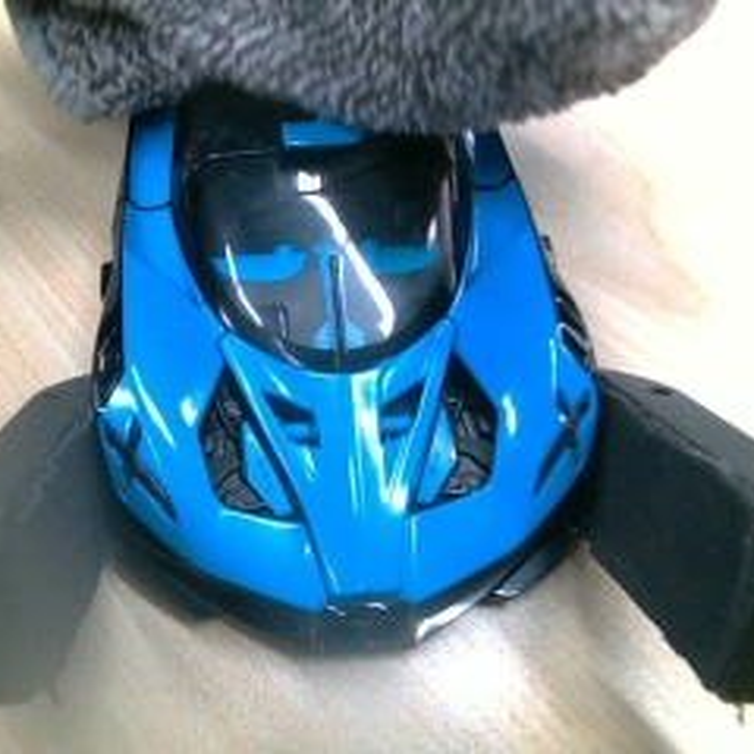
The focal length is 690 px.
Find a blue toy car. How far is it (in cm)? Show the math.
Position in the image: (347, 400)
Edges: (299, 646), (383, 137)
Apparent size = sqrt((383 - 299)^2 + (646 - 137)^2) = 516 px
Physical size ≈ 6.2 cm
Distance from the camera = focal length * physical size / apparent size = 690 * 6.2 / 516 = 8.3 cm
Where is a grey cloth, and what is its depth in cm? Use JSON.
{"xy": [391, 64], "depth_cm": 8.9}
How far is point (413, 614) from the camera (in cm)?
7.0
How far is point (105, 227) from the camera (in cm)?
13.6
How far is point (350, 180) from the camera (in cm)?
8.7
